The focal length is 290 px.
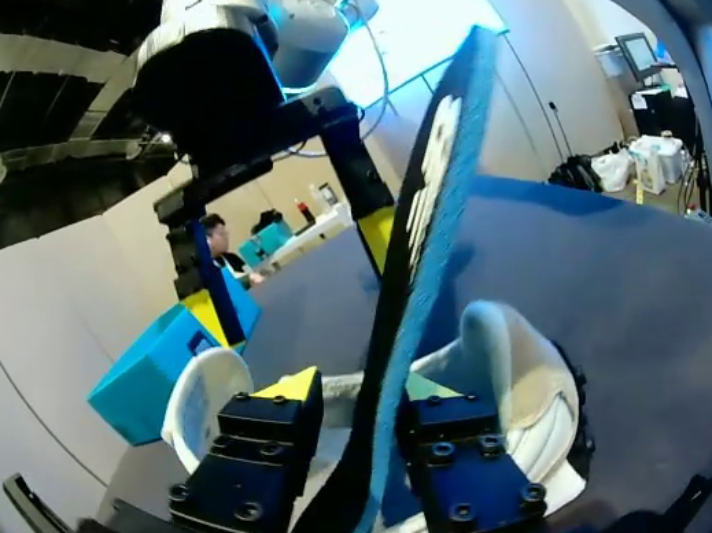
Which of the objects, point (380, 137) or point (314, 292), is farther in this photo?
point (380, 137)

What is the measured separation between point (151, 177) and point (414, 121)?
17.967 feet

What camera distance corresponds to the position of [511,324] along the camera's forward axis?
8.5 cm

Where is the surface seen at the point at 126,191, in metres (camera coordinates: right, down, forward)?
(-4.489, -1.438, 4.227)

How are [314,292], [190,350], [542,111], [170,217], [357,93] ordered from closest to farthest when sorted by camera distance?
[170,217], [190,350], [314,292], [357,93], [542,111]

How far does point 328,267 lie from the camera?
685 mm

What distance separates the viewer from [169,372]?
12.90 inches

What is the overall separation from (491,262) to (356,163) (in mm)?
258

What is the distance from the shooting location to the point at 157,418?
34.7 centimetres

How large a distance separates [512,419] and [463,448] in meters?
0.024

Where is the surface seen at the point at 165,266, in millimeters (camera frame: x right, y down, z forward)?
(-1666, 10, 2146)

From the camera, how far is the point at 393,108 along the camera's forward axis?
5.856 feet

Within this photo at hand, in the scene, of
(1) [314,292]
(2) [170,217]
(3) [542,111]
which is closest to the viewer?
(2) [170,217]

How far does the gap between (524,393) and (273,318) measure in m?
0.568

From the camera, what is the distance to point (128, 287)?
1.816 metres

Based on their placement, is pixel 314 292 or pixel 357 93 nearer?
pixel 314 292

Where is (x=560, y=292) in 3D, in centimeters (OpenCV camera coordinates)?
(19.0, 2.6, 22.1)

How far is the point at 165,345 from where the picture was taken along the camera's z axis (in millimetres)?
346

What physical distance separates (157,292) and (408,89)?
8.268 ft

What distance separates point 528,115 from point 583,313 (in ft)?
7.376

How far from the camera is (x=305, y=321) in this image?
49.6 centimetres

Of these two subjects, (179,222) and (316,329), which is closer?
(179,222)

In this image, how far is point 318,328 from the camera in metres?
0.442
